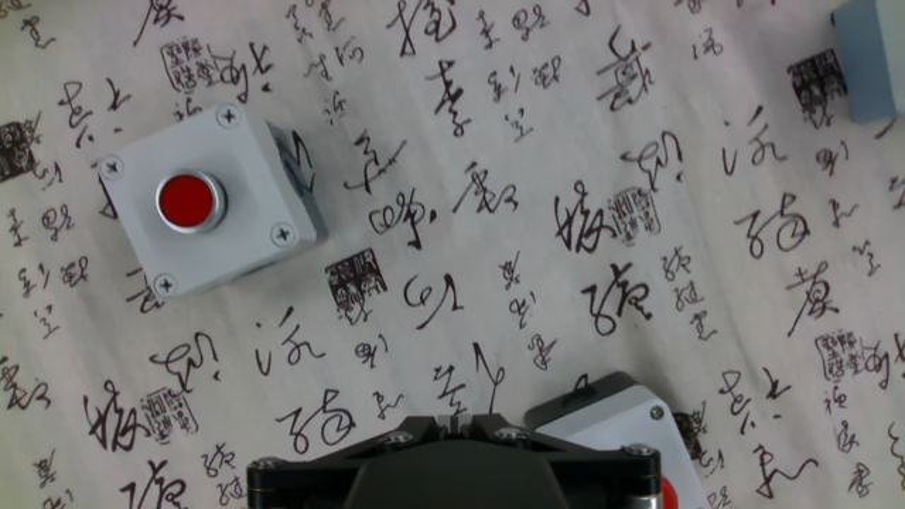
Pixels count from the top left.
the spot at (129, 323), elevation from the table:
0.0 inches
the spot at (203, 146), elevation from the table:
3.2 inches
